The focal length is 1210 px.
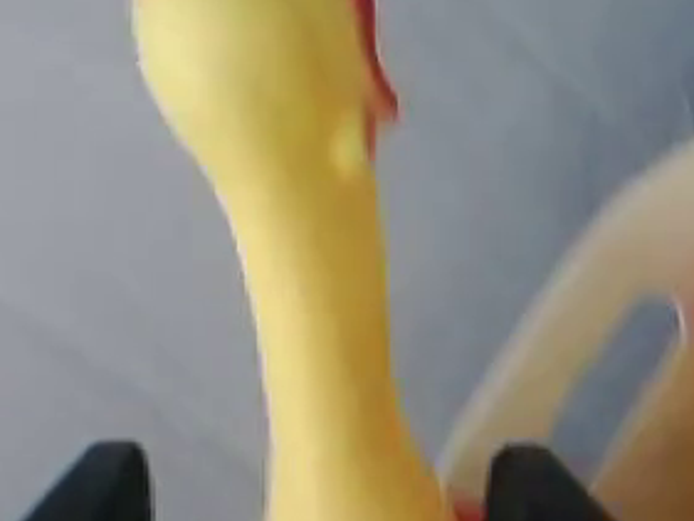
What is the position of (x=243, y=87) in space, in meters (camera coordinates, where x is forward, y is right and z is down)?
(0.195, -0.017, -0.028)

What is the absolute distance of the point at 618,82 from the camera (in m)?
0.617

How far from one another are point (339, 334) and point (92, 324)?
0.277m

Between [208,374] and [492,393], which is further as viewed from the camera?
[208,374]

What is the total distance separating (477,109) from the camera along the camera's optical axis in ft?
1.868

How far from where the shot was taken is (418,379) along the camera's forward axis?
559 mm

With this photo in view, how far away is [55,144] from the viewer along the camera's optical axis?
0.458 m

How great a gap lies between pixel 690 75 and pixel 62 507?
23.28 inches

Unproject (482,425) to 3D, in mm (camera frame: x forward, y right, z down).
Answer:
(363, 40, 49)

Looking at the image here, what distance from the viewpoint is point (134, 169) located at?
47.5 centimetres

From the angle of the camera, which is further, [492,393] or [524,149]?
[524,149]

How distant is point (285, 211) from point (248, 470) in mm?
316

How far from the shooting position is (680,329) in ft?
1.371

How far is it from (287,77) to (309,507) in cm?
7.3

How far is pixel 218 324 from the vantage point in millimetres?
497

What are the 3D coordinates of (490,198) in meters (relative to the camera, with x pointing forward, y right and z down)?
(0.576, 0.068, -0.029)

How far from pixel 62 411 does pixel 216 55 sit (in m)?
0.291

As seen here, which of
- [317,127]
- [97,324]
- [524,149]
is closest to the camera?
[317,127]

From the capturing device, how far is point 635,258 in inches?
15.17

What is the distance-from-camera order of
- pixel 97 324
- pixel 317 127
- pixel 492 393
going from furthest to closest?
pixel 97 324
pixel 492 393
pixel 317 127

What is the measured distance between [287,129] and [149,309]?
29.2 centimetres

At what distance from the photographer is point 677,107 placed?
640 mm

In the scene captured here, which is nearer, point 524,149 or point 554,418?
point 554,418
